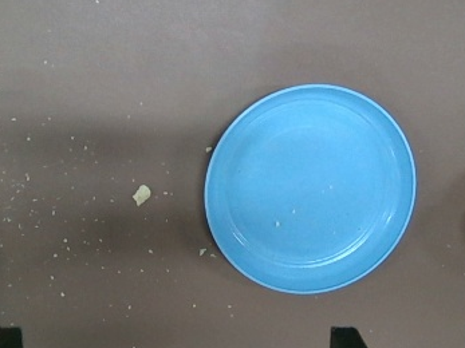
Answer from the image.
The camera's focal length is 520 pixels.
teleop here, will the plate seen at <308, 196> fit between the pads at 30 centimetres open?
yes
